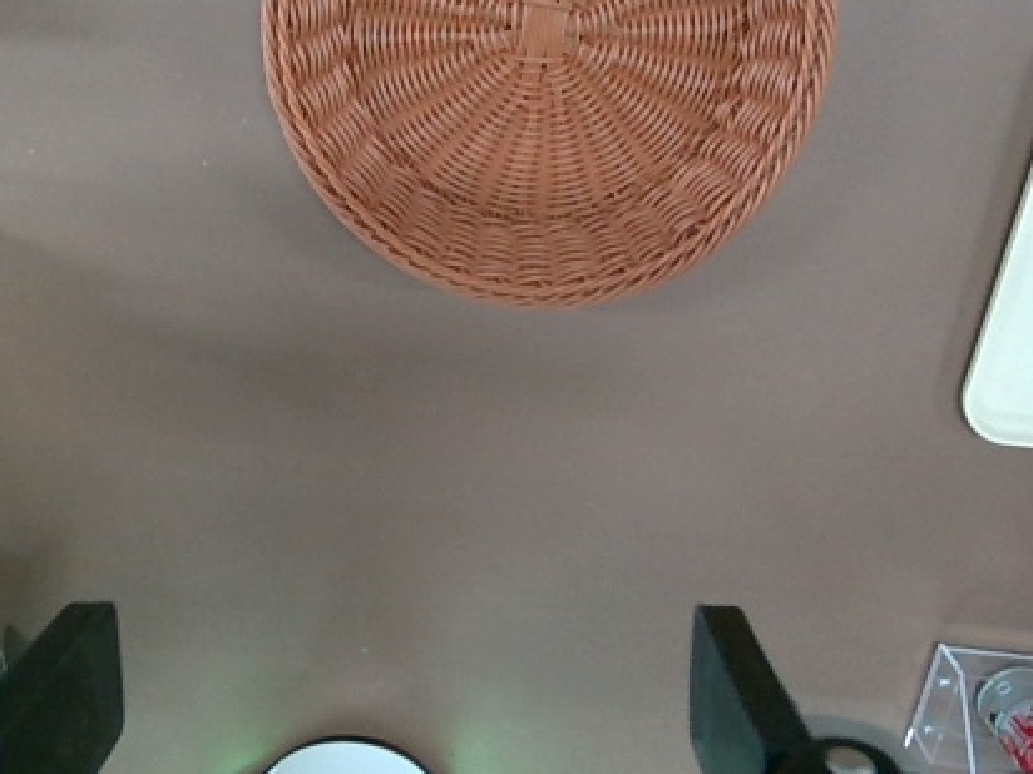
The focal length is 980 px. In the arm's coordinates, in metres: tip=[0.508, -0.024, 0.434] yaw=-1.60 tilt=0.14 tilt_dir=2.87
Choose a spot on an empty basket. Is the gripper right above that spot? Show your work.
Empty basket: at (545, 6)
Going straight down, the gripper lands at: (483, 183)
Offset right in the picture ≈ 0.035 m
Offset up in the picture ≈ 0.099 m
Picture right, in the arm's axes = (cos(yaw), sin(yaw)) = (cos(-1.60), sin(-1.60)) = (-0.029, -1.000)
Picture up, in the arm's axes = (-sin(yaw), cos(yaw)) = (1.000, -0.029)
Move = offset right × picture right + offset up × picture up = 0.035 × (-0.029, -1.000) + 0.099 × (1.000, -0.029) = (0.098, -0.038) m
Target = tip + move = (0.508, -0.024) + (0.098, -0.038) = (0.606, -0.062) m
Distance to move = √(0.098² + (-0.038)²) = 0.105 m
Lined up (within 0.02 m)? 0.105 ≥ 0.02, so no
